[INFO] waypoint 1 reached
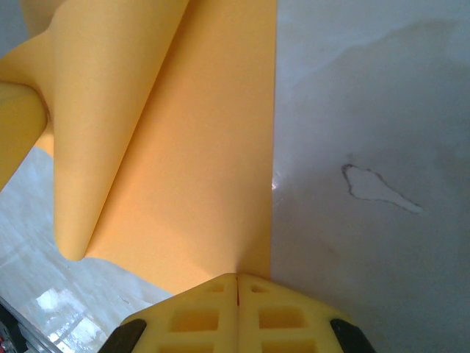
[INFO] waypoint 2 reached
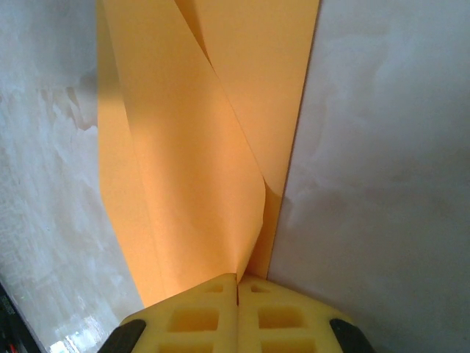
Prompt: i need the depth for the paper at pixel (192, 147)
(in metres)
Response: 0.087

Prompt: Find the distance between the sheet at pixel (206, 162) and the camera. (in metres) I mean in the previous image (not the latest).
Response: 0.081

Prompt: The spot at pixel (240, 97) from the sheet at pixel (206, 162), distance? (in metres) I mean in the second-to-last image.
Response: 0.021

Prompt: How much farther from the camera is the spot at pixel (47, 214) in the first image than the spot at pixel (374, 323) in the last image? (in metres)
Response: 0.091

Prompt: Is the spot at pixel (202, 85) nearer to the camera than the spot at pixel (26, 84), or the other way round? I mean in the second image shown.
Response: spot at pixel (202, 85)

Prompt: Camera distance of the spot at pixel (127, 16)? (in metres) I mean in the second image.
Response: 0.088

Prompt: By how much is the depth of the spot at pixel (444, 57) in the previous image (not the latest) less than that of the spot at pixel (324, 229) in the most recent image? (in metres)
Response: 0.024

